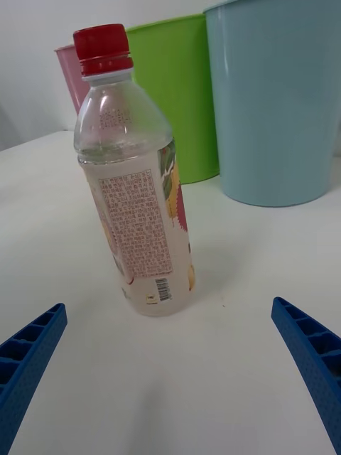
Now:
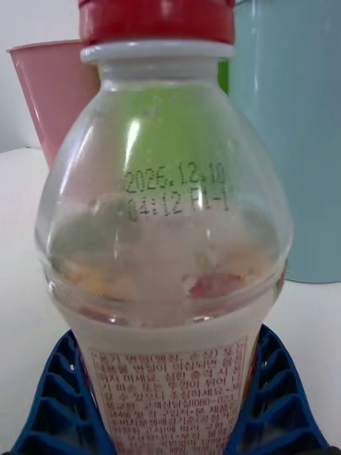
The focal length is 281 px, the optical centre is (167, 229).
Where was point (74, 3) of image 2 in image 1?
[100, 1]
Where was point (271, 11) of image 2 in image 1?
[227, 16]
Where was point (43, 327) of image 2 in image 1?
[90, 239]
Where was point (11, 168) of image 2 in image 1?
[54, 147]
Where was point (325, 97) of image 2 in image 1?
[265, 70]
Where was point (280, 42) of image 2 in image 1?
[235, 36]
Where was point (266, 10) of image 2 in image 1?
[225, 15]
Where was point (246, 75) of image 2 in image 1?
[219, 58]
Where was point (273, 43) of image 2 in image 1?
[231, 37]
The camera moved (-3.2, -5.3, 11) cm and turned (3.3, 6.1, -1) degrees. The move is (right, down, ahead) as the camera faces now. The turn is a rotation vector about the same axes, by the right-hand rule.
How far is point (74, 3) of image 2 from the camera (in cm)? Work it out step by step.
Same point in image 1: (100, 1)
Lens distortion: too large to triangulate
Estimated depth ≈ 53.3 cm
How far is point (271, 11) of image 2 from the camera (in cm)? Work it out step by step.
Same point in image 1: (227, 16)
Lens distortion: too large to triangulate
Estimated depth ≈ 17.1 cm
